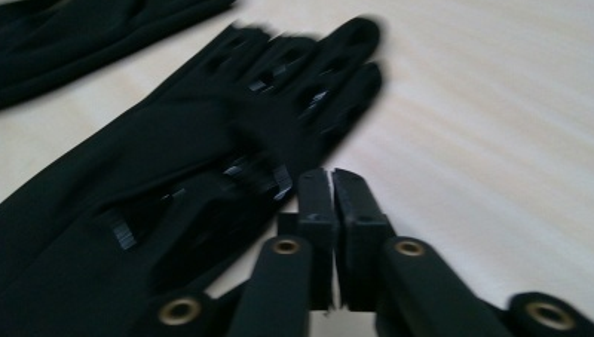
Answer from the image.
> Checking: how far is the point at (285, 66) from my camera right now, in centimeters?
17 cm.
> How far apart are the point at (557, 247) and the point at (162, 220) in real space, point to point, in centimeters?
15 cm.
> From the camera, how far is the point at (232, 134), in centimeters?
14 cm.
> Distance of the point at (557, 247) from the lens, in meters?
0.12 m.
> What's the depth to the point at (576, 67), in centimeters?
17 cm.
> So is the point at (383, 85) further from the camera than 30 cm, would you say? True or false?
False.
